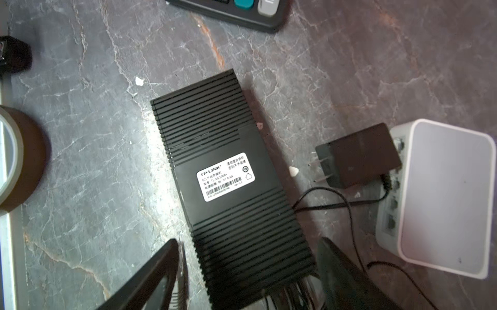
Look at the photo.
1. In the wrist-mounted camera's picture, how far above or below the tool's aim does the power adapter at [358, 155] appear? Report lengths in cm.
2.5 centimeters up
2. Given the gripper's current pointing direction, how far ahead of the fingertips is the white switch at [444, 196]? Report lengths in cm.
4.1 centimeters
3. Up or down, and how much, to bring the fingers in line with the black switch at [228, 174] in the wrist camera picture? Report lengths in cm.
2.0 centimeters up
4. How much does the wrist need to advance for the fingertips to be even with the black switch at [228, 174]? Report lengths in cm.
3.9 centimeters
5. Determine if the end effector, advanced 3.2 centimeters along its pointing direction, would still be short of the power adapter at [358, 155].
yes
6. Exercise: find the lateral displacement from the fingertips to the white switch at [444, 196]. Report lengths in cm.
15.3 centimeters right
